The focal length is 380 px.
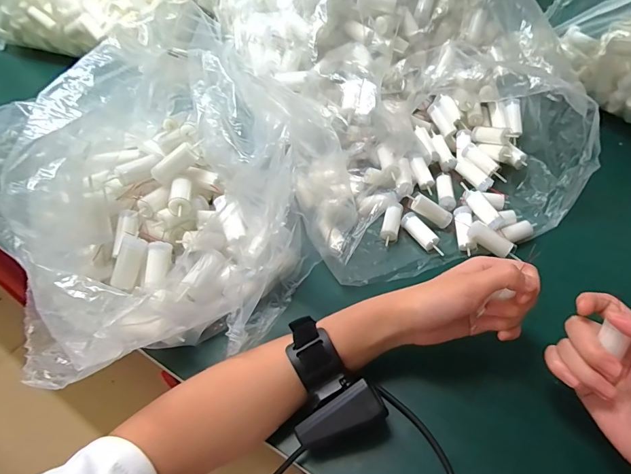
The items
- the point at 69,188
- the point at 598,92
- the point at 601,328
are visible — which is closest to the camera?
the point at 601,328

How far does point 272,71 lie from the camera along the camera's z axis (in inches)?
18.78

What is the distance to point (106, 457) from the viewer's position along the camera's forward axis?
10.52 inches

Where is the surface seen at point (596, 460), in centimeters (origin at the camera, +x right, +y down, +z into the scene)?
(22.3, 17.7, 26.9)

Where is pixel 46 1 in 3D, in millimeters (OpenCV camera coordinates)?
(-449, -395, 733)

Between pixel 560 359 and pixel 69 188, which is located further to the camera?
pixel 69 188

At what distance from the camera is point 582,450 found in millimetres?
277

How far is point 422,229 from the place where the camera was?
43.6 centimetres

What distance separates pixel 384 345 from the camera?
0.309m

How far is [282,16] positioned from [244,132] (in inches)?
7.30

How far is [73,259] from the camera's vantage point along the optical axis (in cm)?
35.6

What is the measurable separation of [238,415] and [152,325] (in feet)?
0.347

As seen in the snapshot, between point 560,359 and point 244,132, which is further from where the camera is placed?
point 244,132

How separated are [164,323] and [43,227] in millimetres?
153

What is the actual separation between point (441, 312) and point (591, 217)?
336mm

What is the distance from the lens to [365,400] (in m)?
0.283

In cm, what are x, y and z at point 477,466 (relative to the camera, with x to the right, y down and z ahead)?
(13.5, 18.9, 29.1)

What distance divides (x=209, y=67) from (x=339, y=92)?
6.08 inches

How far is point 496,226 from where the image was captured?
408mm

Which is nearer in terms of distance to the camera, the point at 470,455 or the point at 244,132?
the point at 470,455

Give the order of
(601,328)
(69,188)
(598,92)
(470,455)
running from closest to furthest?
(601,328) → (470,455) → (69,188) → (598,92)

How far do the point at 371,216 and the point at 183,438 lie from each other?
259mm

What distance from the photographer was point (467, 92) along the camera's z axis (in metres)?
0.512
